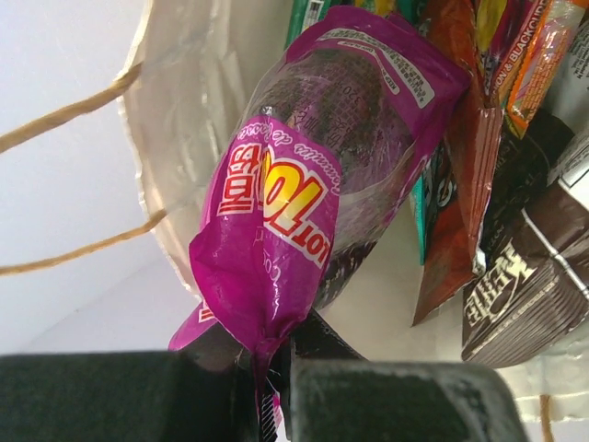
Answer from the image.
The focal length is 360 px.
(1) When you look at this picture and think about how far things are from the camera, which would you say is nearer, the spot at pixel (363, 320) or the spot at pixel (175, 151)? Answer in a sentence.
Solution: The spot at pixel (175, 151) is in front.
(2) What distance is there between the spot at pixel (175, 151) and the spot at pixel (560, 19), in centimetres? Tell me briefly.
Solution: Straight line: 20.6 cm.
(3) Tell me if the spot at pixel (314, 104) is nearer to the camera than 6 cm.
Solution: no
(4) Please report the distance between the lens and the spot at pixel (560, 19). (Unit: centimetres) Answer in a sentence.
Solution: It's roughly 18.4 cm from the lens.
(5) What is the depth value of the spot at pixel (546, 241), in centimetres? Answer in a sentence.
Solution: The depth is 15.6 cm.
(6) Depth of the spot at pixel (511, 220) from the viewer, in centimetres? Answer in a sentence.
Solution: I'd estimate 17.8 cm.
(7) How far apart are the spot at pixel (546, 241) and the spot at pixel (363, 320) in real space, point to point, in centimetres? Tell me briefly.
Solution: Roughly 12.4 cm in a straight line.
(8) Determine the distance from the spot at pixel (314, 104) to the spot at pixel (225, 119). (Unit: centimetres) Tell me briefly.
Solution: 8.5 cm or so.
